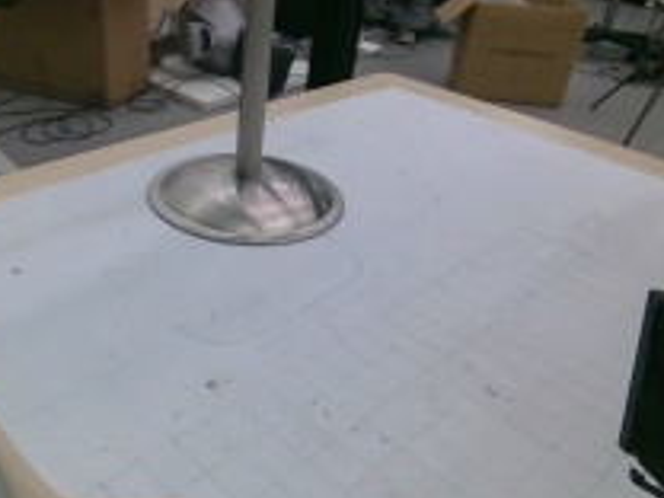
The distance between the lens and the spot at x=614, y=205 is 60 centimetres.
Given the spot at x=442, y=225 and the spot at x=250, y=483, the farther one from the lens is the spot at x=442, y=225.
The actual distance between the spot at x=250, y=483 and the spot at x=614, y=205 is close to 43 centimetres.
